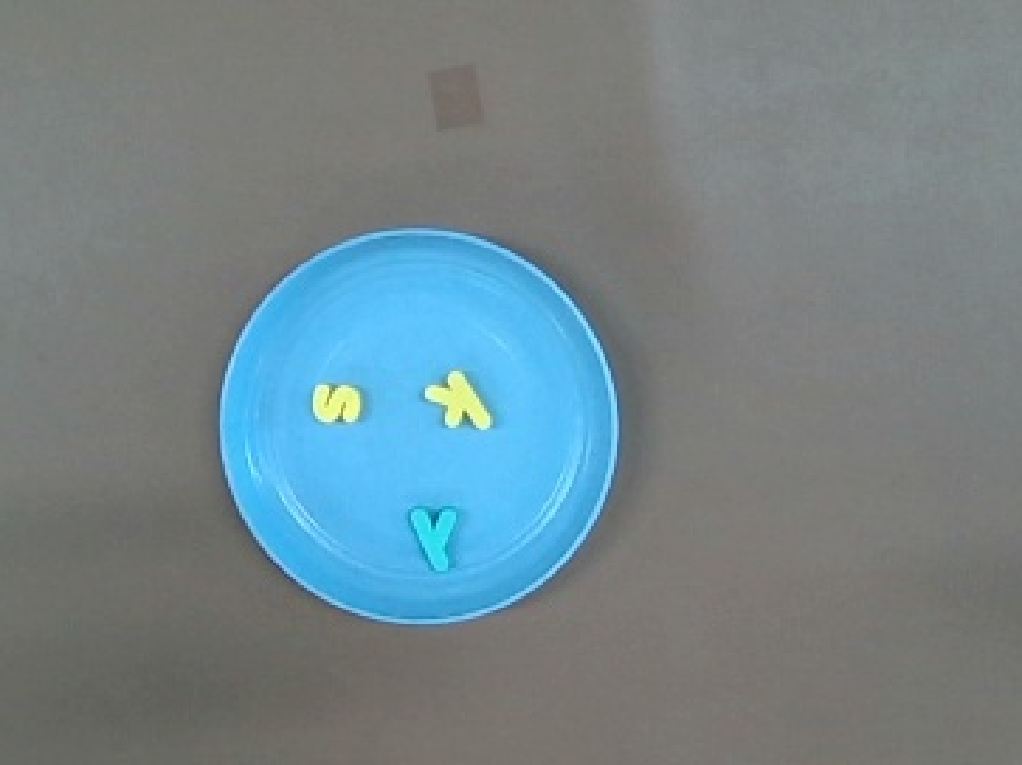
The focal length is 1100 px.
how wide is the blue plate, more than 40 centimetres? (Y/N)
N
